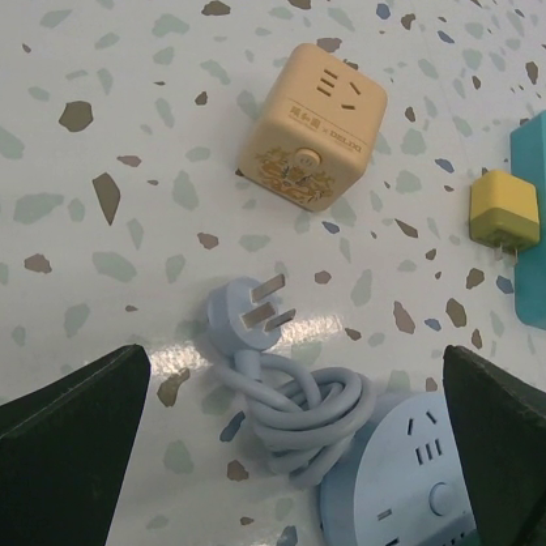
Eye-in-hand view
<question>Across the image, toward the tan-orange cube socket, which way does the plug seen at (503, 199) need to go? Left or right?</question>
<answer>left</answer>
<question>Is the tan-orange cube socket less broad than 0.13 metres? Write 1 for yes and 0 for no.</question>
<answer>1</answer>
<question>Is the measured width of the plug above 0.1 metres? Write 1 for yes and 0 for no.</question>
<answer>0</answer>
